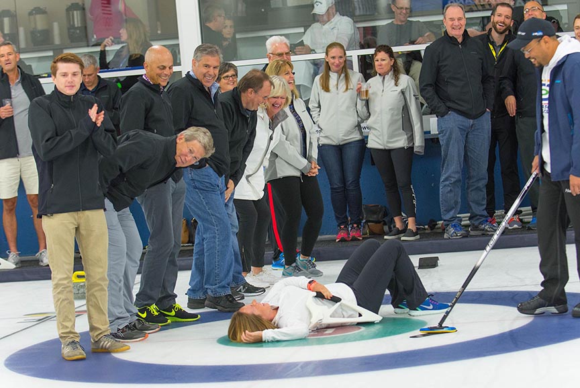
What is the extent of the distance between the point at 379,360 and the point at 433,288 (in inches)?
152

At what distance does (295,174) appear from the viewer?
520 inches

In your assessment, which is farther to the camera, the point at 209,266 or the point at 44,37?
the point at 44,37

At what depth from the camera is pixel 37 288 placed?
585 inches

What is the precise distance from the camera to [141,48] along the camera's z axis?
1742 cm

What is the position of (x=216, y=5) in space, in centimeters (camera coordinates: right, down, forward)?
(-77, -198, 1736)

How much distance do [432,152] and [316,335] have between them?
26.1 ft

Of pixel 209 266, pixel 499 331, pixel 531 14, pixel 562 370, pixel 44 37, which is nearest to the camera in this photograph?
pixel 562 370

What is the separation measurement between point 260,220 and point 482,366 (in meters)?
5.83

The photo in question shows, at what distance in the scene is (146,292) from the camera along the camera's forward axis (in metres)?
10.3

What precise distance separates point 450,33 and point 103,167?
653 cm

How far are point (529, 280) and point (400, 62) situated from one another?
5640 mm

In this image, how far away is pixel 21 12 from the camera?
17.9 meters

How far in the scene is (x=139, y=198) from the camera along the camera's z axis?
10148mm

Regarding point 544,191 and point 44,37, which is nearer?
point 544,191

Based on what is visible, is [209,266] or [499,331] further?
[209,266]

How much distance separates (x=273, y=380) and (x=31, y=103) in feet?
7.23

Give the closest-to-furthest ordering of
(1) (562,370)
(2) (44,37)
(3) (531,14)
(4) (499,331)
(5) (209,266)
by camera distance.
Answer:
(1) (562,370) < (4) (499,331) < (5) (209,266) < (3) (531,14) < (2) (44,37)

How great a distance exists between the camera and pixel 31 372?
864cm

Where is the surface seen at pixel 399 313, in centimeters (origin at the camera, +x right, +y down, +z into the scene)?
(66, 72, 998)

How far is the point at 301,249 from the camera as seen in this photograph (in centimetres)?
1383

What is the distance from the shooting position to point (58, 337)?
34.0 feet

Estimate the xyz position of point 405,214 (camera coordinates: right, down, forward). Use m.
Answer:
(1.16, 0.20, 16.58)
